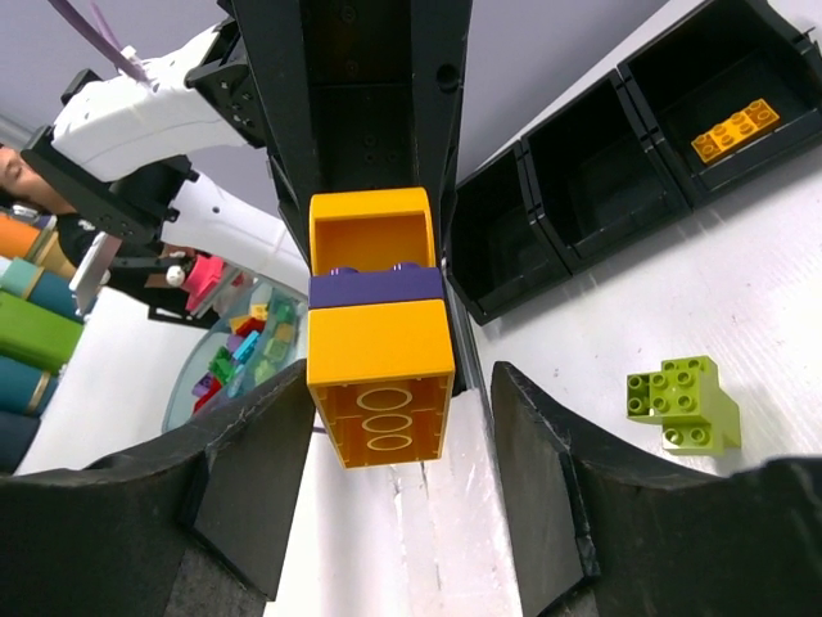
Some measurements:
Once the picture is rotated 180 degrees, which would have the smaller top-origin y pixel value, the orange-yellow lego @ (x=749, y=122) or the blue-purple lego @ (x=406, y=283)?
the blue-purple lego
Would the blue-purple lego @ (x=406, y=283) need a longer hook than the green brick @ (x=683, y=399) to pull it in to the camera?
no
Does the blue-purple lego @ (x=406, y=283) fail to be nearer the camera than the orange-yellow lego @ (x=749, y=122)?
no
If this photo were cut into a left photo and a right photo, which one, right or left, would the orange-yellow lego @ (x=749, y=122) mostly fit into?
right
Using only one horizontal arrow key, which one, left or right, walks a crosshair from the orange-yellow lego @ (x=749, y=122) onto the blue-purple lego @ (x=406, y=283)?
left
Which direction, right or left from the camera's perspective, does the green brick @ (x=683, y=399) travel if someone pushes it directly toward the blue-purple lego @ (x=406, y=283)?
left
